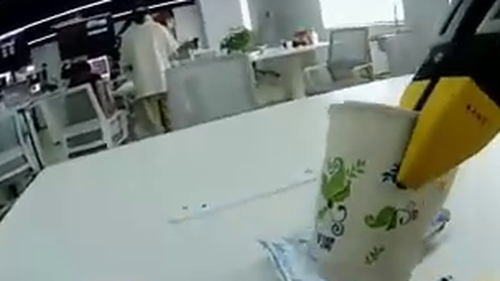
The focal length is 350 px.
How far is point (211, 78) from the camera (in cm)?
173.5
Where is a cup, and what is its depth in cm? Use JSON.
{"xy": [369, 224], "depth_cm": 14.2}
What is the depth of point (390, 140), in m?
0.14
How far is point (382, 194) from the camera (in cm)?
14.0
